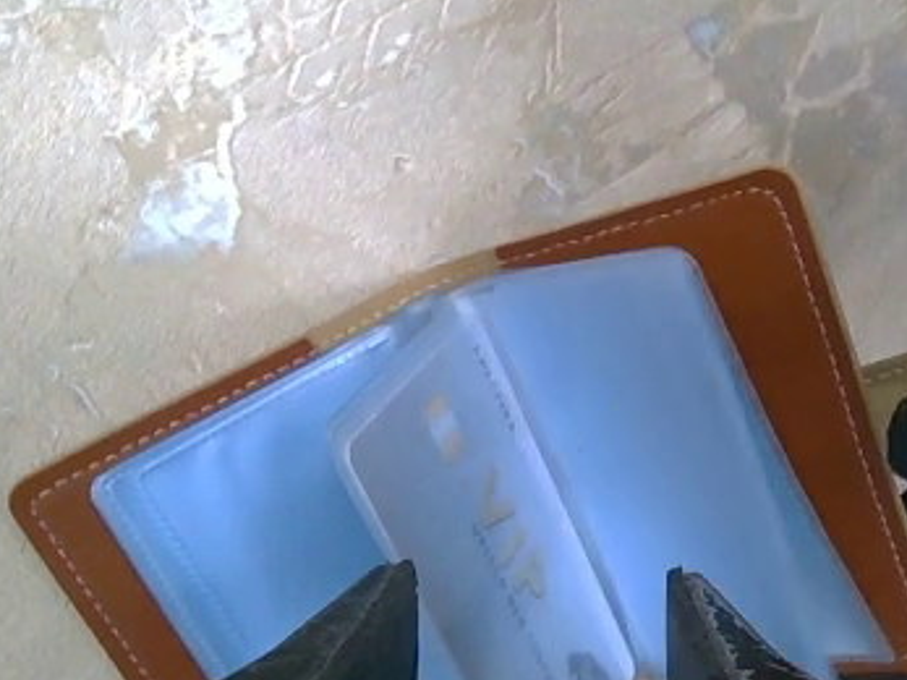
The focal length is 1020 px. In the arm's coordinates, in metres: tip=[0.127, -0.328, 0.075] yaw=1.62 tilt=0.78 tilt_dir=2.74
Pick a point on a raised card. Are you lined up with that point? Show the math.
Raised card: pixel (484, 542)
Spot straight below the gripper: (485, 543)
Error right in the picture ≈ 0.001 m
Error up in the picture ≈ 0.000 m
Picture right, in the arm's axes = (cos(yaw), sin(yaw)) = (cos(1.62), sin(1.62)) = (-0.049, 0.999)
Picture up, in the arm's axes = (-sin(yaw), cos(yaw)) = (-0.999, -0.049)
Move = error right × picture right + error up × picture up = 0.001 × (-0.049, 0.999) + 0.000 × (-0.999, -0.049) = (0.000, 0.001) m
Target = tip + move = (0.127, -0.328) + (0.000, 0.001) = (0.127, -0.327) m
Distance to move = √(0.000² + 0.001²) = 0.001 m
Lined up (within 0.02 m)? 0.001 < 0.02, so yes
